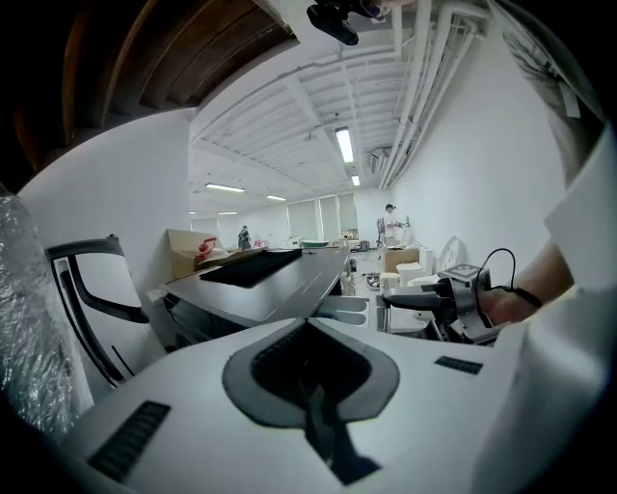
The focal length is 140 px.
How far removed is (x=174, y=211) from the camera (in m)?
1.054

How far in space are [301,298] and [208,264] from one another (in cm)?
60.5

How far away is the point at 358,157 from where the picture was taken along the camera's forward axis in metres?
3.043

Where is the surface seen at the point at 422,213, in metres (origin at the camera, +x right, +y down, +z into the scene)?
(2.291, -0.668, 2.381)

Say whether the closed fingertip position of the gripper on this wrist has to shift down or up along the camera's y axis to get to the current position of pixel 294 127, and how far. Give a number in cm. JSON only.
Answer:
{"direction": "up", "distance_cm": 195.6}

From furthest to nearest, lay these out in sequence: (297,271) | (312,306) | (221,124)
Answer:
1. (221,124)
2. (297,271)
3. (312,306)

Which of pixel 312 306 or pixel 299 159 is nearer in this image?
pixel 312 306

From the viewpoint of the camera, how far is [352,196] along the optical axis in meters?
4.714

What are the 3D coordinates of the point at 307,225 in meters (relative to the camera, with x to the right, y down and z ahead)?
(0.029, -0.810, 5.228)

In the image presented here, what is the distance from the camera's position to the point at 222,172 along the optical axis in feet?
9.657

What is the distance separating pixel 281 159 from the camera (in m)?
3.020

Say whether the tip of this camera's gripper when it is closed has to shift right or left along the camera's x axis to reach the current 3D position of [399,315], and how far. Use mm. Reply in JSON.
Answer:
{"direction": "right", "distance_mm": 1289}

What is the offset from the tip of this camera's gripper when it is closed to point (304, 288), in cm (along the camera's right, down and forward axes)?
(-1.2, 2.5, 15.9)

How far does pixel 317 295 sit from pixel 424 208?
312.5cm

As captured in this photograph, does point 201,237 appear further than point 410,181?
No

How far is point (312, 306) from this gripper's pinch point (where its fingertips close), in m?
0.098

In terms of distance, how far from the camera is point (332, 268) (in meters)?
0.366

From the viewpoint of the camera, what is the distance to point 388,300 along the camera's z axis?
7.00 inches

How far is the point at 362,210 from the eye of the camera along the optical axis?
4744mm

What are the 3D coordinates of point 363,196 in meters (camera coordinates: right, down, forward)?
(1.972, -1.755, 4.635)

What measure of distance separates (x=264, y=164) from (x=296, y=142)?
1.135 metres

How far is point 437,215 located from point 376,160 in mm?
1916

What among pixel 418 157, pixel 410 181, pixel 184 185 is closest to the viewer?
pixel 184 185

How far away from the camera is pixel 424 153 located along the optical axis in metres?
1.825

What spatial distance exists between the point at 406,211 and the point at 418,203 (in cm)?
99.7

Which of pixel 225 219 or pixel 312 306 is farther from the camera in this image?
pixel 225 219

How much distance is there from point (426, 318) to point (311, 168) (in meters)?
4.097
